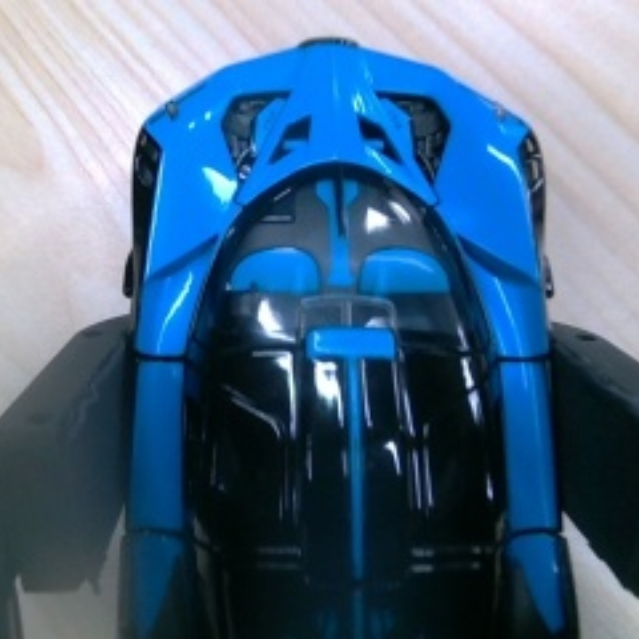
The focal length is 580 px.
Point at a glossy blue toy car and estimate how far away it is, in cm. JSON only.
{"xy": [344, 493], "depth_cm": 7.1}
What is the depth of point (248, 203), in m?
0.08
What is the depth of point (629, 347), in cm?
11.5
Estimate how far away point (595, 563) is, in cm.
9.4
